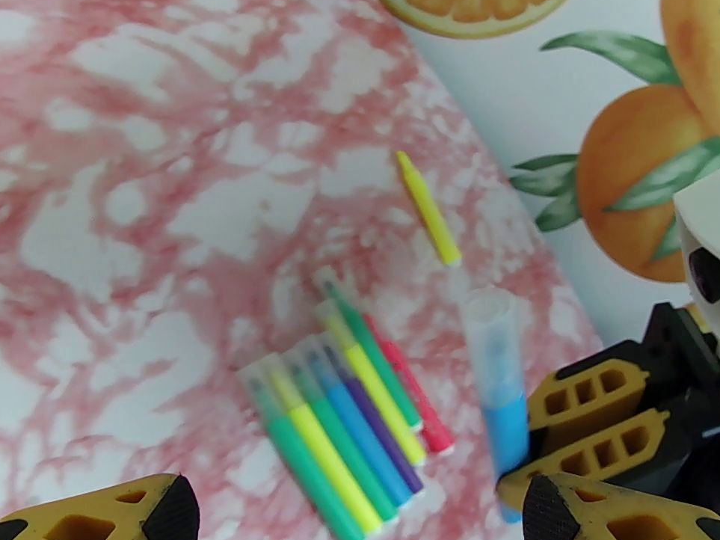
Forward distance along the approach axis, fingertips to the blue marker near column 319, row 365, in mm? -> approximately 184 mm
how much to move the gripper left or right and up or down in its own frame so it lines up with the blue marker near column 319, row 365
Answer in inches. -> 0.4 in left, 4.7 in down
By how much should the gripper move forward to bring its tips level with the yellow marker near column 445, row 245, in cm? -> approximately 34.2 cm
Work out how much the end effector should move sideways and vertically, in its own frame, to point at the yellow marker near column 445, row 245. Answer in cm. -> 9.9 cm right, 11.6 cm down
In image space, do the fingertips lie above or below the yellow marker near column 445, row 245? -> below
